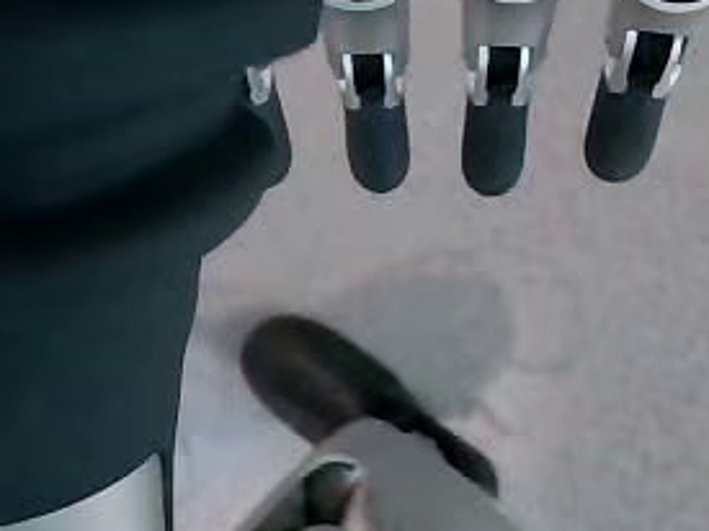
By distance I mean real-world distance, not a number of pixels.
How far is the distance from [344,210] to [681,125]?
240mm

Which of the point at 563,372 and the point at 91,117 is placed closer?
the point at 91,117

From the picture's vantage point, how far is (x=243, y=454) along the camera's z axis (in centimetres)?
55.7

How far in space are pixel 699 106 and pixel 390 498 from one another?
416 mm

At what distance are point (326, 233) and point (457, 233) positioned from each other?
9.1 centimetres

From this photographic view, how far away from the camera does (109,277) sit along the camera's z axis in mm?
72

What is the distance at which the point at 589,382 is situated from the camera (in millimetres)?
540

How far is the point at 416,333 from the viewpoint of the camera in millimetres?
557

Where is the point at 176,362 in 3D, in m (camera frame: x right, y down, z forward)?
(-0.019, 0.011, 0.089)

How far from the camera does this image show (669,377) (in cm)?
53.6

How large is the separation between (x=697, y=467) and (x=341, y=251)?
11.17 inches

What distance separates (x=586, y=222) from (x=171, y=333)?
0.51m

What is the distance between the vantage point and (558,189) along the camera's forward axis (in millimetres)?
564

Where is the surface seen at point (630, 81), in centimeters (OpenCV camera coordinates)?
(5.7, -3.8, 16.9)

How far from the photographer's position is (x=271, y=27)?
7.1 centimetres

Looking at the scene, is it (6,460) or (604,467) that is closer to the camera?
(6,460)

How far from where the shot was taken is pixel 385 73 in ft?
0.56

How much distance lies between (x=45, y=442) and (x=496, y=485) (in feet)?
1.60

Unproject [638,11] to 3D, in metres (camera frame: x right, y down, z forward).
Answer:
(0.051, -0.045, 0.148)

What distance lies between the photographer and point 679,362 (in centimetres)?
53.7

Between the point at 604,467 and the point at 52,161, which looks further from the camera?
the point at 604,467
